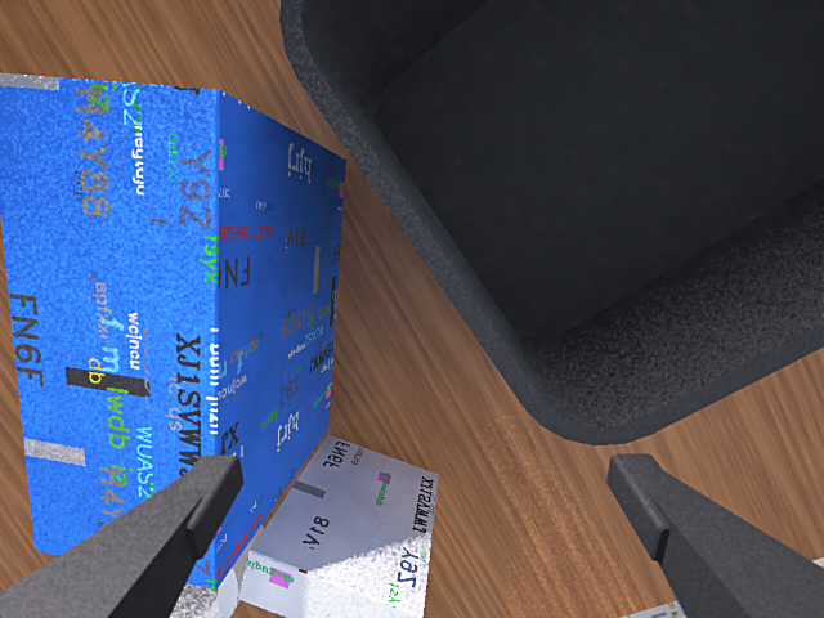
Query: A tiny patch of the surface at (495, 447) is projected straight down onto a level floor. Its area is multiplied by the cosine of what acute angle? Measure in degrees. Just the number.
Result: 0
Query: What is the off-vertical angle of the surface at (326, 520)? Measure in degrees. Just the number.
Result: 0
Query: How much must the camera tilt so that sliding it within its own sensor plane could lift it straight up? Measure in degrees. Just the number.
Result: 76
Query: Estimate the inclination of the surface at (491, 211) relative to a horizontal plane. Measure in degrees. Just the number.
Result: 0
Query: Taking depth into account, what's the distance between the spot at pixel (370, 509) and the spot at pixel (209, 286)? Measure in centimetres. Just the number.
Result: 19
